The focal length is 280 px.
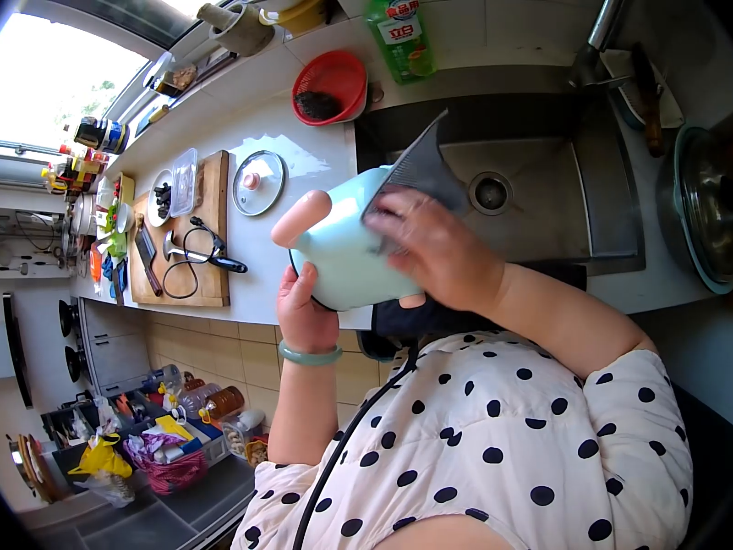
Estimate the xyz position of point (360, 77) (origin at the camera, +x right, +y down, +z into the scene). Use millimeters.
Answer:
(-10, -368, 433)

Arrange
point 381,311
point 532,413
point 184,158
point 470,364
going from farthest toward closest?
point 184,158 → point 381,311 → point 470,364 → point 532,413

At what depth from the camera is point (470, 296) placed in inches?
9.26

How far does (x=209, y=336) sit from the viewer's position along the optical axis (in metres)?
1.76

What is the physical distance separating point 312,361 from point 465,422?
17.8cm

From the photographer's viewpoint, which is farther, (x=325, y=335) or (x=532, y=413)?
(x=325, y=335)

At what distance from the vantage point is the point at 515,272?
23.6 centimetres

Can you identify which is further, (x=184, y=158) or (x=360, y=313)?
(x=184, y=158)

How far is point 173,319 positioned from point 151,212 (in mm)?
1520

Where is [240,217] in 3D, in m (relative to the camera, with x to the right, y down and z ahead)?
(-0.305, -0.138, 0.622)

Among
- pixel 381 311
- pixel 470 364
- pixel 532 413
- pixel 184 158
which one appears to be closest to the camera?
pixel 532 413

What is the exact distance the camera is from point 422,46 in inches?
14.33

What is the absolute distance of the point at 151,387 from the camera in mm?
1707

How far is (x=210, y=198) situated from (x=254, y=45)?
1.274 feet

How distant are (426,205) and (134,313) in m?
2.80

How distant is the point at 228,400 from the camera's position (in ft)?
5.04

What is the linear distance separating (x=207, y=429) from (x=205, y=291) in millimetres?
1468

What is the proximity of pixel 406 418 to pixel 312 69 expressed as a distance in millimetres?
655

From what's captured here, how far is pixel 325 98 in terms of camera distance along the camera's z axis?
483mm

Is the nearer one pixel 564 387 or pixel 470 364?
pixel 564 387

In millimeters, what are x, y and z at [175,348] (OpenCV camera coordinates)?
(-1594, 631, 1911)

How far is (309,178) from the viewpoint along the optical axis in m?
0.55

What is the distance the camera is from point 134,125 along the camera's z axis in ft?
2.03
